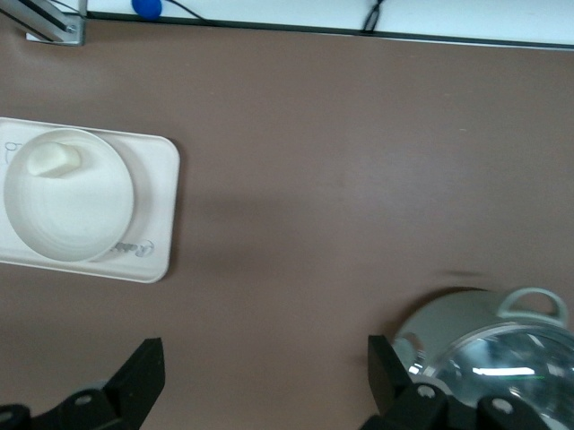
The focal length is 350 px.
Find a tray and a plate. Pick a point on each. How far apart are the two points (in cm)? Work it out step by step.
Tray: pixel (138, 259), depth ≈ 52.3 cm
Plate: pixel (73, 217), depth ≈ 52.4 cm
Difference in the image plane ≈ 12.0 cm
Depth difference = 52.4 - 52.3 = 0.1 cm
Distance = sqrt(difference in the image plane^2 + depth difference^2) = sqrt(12.0^2 + 0.1^2) = 12.0 cm
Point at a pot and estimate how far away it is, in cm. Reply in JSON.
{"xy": [526, 351], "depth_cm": 44.7}
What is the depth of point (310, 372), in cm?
52.4
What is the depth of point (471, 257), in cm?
50.1
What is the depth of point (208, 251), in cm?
52.0
